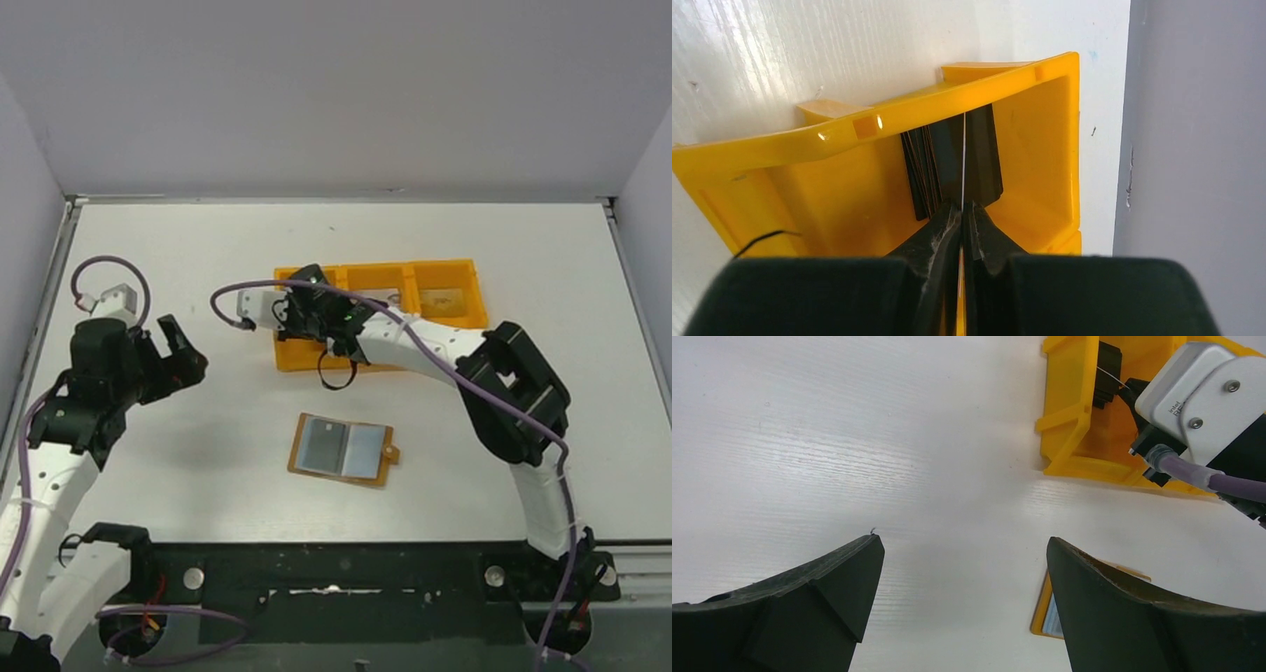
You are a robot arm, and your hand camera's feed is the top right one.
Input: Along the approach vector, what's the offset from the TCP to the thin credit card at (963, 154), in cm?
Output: About 6.0 cm.
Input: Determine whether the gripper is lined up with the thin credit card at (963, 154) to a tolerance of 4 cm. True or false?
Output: true
